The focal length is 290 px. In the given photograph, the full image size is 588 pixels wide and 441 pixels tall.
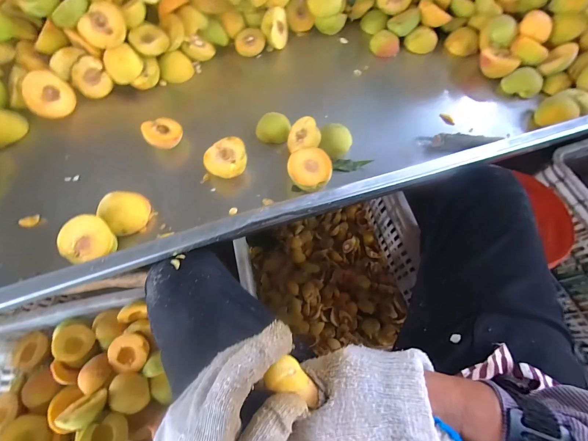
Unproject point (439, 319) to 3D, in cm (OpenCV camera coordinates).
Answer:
(15.8, 10.8, 31.5)

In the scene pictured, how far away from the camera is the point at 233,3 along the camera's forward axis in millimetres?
533

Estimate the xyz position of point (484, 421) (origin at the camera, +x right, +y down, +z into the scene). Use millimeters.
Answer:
(119, 125, 180)

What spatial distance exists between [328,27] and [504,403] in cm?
65.6

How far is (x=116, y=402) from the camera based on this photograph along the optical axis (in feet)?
1.434

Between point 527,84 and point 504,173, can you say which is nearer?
point 504,173

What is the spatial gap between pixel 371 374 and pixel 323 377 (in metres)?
0.035

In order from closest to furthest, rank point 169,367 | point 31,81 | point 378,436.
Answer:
point 378,436 → point 169,367 → point 31,81

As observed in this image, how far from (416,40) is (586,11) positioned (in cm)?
29.3

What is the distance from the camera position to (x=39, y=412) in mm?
463

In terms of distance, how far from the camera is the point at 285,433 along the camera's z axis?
189 mm

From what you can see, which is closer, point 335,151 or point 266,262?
point 335,151

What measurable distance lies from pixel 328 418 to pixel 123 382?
1.337 ft

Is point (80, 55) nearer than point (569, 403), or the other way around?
point (569, 403)

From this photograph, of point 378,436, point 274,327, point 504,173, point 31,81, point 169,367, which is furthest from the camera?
point 31,81

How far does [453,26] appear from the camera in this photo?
588 millimetres

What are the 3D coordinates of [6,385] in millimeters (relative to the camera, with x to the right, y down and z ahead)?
(-505, 291, 507)

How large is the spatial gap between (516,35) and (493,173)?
360 mm

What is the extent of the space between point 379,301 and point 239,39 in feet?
2.040

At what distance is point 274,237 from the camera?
0.648m

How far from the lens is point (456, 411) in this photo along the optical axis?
184mm

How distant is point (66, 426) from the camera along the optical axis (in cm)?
39.3

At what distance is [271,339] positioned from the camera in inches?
8.23
